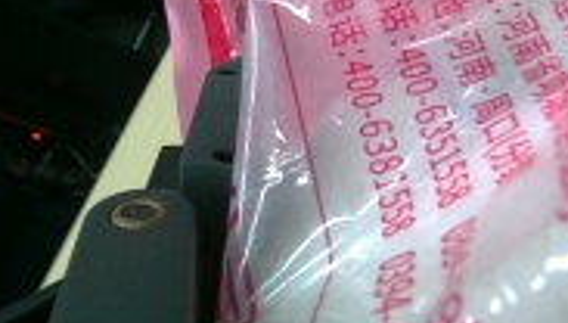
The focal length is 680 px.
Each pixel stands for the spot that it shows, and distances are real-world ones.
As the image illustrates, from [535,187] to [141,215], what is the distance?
4.3cm

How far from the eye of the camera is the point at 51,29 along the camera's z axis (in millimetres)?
1619

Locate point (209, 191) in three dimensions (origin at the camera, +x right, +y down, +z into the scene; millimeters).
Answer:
(-10, 4, 89)

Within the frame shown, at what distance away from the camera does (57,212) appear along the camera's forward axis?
155.1cm

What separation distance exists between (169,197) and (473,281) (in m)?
0.04

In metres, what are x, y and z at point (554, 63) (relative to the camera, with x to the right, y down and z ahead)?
(0.032, -0.011, 0.077)

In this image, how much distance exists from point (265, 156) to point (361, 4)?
25mm

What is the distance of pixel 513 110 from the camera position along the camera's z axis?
3.04 inches

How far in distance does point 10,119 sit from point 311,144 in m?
1.94

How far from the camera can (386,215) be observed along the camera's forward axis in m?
0.08

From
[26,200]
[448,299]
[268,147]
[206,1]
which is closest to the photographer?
[448,299]

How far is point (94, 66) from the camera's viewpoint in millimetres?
1730

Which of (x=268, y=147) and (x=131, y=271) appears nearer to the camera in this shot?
(x=131, y=271)

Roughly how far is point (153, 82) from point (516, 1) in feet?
1.50

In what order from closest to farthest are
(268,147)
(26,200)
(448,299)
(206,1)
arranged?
(448,299) → (268,147) → (206,1) → (26,200)

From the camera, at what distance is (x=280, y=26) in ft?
0.32

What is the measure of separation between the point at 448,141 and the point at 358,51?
0.02 m

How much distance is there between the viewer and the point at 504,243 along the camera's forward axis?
0.07 metres

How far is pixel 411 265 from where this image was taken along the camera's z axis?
2.83 inches

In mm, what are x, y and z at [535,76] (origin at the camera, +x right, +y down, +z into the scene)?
(30, -10, 78)

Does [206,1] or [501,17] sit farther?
[206,1]

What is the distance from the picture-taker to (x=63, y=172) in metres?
1.90

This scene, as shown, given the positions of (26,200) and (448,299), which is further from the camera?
(26,200)
